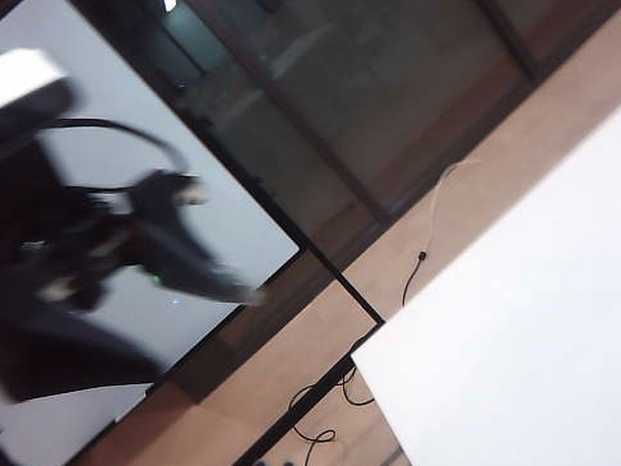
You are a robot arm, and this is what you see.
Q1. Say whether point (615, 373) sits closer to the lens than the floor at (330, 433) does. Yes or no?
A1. yes

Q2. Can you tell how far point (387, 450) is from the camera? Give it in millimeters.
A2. 1672 millimeters

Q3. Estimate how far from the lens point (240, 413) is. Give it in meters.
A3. 2.354 meters

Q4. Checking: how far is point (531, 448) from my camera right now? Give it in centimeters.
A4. 53.5 centimeters

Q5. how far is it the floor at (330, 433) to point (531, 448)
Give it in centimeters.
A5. 145.7 centimeters

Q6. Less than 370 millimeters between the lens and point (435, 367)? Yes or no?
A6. no

